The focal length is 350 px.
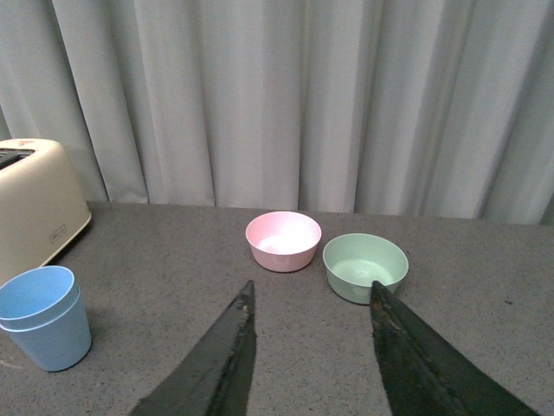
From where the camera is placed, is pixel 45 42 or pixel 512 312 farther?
pixel 45 42

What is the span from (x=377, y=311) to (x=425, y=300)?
1.427 feet

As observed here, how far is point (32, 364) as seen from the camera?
393mm

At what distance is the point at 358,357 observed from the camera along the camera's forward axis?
0.399m

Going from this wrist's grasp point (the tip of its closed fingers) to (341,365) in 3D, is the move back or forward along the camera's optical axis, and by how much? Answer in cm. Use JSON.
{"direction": "forward", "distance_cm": 29.1}

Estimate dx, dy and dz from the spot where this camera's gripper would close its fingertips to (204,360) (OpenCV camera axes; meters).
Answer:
(-0.022, 0.007, -0.032)

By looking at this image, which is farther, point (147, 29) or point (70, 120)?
point (70, 120)

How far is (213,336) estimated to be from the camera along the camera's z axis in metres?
0.075

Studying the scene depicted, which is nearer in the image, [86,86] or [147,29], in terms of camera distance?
[147,29]

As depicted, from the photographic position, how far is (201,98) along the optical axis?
1.961 feet

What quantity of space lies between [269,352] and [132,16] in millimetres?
545

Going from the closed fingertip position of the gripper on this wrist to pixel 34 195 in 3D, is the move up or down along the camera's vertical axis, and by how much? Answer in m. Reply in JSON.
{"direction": "up", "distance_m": 0.047}

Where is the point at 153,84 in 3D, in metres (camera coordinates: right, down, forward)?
(-0.204, -0.210, 0.564)

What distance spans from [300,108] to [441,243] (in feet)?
1.127

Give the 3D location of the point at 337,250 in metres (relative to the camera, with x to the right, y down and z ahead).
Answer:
(0.091, 0.059, 0.530)

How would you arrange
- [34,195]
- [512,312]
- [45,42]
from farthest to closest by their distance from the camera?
1. [45,42]
2. [34,195]
3. [512,312]

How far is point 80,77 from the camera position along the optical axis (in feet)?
1.826

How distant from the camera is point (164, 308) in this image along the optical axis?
46.6 cm

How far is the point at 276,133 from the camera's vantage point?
60.7 centimetres

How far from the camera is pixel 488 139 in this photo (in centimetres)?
59.6

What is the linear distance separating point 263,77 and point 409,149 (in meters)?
0.290

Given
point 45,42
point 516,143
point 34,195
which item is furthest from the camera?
point 516,143

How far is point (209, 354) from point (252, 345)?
0.081 feet

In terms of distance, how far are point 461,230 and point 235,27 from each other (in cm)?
52.9

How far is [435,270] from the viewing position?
0.535 metres

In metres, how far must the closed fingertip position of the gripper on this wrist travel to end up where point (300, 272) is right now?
0.436

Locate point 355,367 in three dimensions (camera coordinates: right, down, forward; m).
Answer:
(0.088, 0.175, 0.389)
